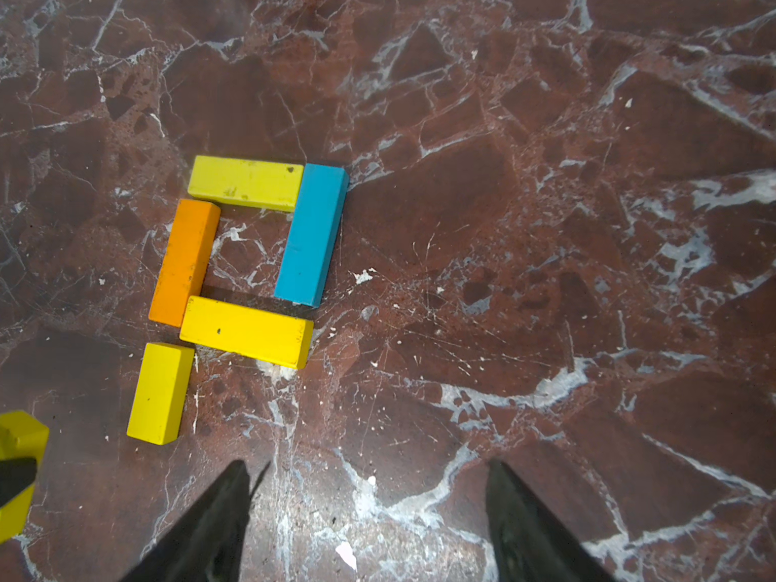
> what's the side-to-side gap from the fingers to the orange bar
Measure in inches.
5 to the left
